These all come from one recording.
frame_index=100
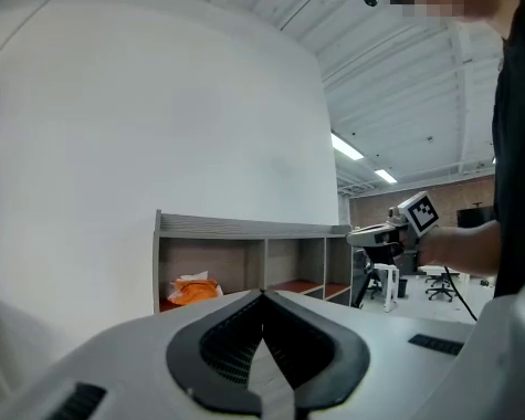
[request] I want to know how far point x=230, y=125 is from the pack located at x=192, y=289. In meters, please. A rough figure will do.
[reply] around 0.62 m
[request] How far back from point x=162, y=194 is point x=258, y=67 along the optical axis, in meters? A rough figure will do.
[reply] around 0.29 m
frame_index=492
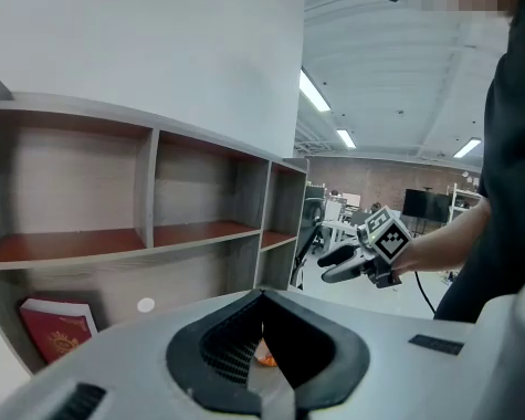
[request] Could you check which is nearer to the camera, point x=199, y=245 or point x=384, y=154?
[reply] point x=199, y=245
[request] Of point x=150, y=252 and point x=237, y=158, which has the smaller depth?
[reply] point x=150, y=252
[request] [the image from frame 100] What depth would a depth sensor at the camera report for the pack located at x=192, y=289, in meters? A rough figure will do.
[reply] around 0.44 m
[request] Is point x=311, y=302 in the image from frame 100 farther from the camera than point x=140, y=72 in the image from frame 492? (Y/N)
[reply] N
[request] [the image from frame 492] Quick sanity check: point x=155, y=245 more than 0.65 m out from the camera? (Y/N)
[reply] N
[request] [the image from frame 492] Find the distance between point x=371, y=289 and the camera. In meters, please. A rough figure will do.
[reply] around 2.04 m
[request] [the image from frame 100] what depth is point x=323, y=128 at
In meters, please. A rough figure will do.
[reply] around 1.04 m
